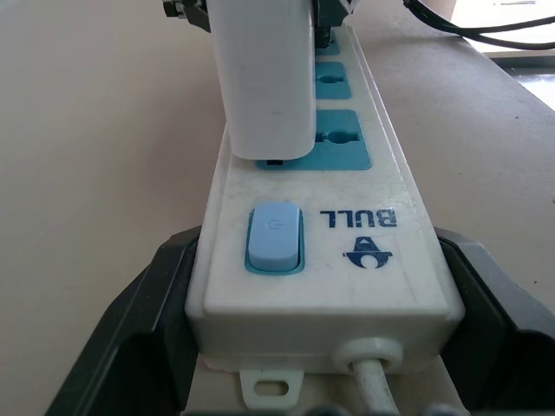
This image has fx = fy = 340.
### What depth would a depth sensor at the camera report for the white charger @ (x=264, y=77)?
80mm

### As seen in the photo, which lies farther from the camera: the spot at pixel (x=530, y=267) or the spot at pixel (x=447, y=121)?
the spot at pixel (x=447, y=121)

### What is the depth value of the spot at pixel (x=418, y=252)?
76mm

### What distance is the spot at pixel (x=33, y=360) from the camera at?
95mm

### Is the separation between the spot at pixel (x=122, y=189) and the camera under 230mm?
yes

